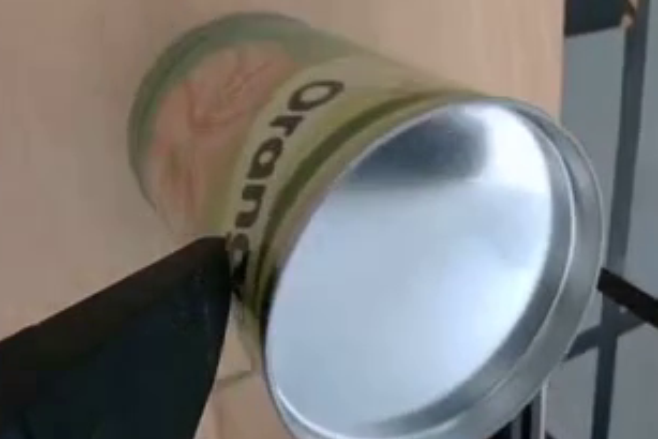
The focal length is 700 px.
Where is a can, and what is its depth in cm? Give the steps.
Location: (393, 189)
Opposite edges: (237, 296), (541, 111)
Size in the image = sqrt((541 - 237)^2 + (296 - 111)^2) = 356 px
Actual size: about 5.8 cm
Distance from the camera = focal length * actual size / size in the image = 700 * 5.8 / 356 = 11.4 cm
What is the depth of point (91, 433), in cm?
6.7
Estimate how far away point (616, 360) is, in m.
1.935
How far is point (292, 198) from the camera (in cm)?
10.6
